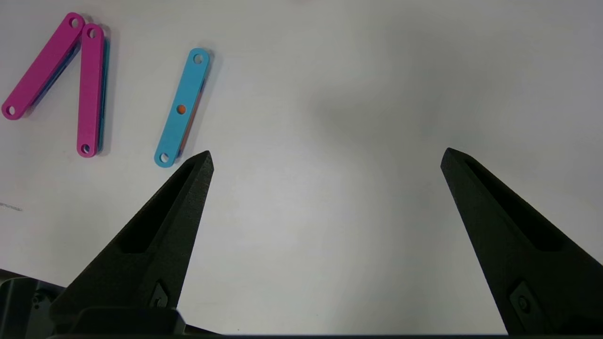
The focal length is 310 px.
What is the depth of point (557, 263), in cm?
7.3
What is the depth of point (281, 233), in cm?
31.1
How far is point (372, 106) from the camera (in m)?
0.290
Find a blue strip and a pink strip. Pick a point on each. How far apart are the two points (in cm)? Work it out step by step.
Blue strip: pixel (195, 69), depth ≈ 28.7 cm
Pink strip: pixel (17, 104), depth ≈ 30.5 cm
Difference across the image ≈ 18.7 cm
Depth difference = 30.5 - 28.7 = 1.8 cm
Straight-line distance = sqrt(difference across the image^2 + depth difference^2) = sqrt(18.7^2 + 1.8^2) = 18.8 cm
